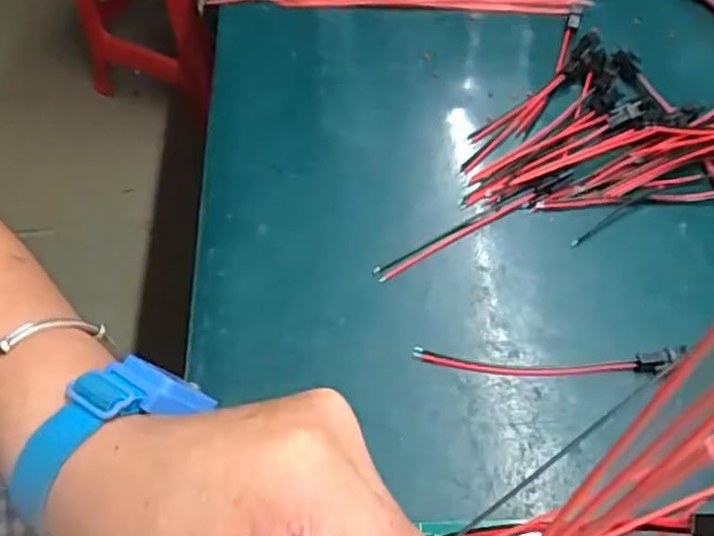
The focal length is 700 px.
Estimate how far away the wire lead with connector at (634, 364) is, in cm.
27.4
